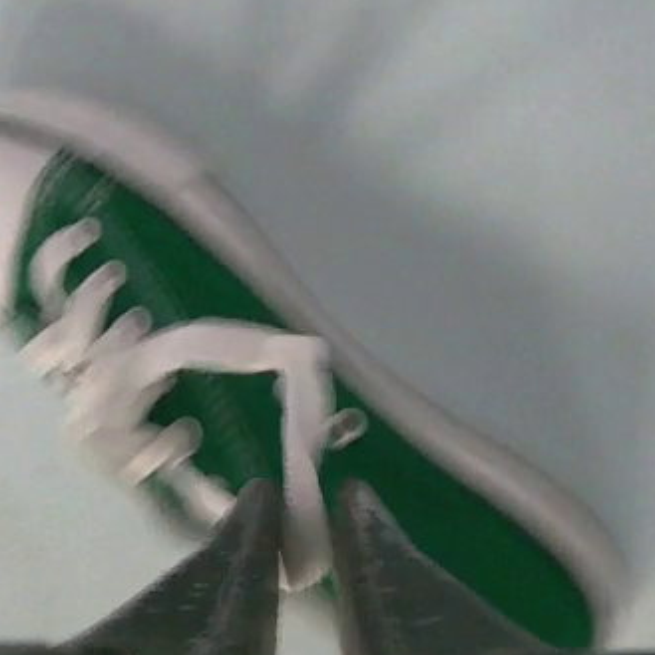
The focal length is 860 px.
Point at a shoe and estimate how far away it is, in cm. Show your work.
Location: (128, 271)
Edges: (165, 506), (330, 323)
Span in pixels = √((330 - 165)² + (506 - 323)²) = 246 px
Actual span ≈ 7.5 cm
Distance from the camera = focal length · actual span / span in pixels = 860 · 7.5 / 246 = 26.2 cm
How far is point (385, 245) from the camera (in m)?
0.247
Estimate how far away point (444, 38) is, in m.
0.222
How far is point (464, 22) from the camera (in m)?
0.218
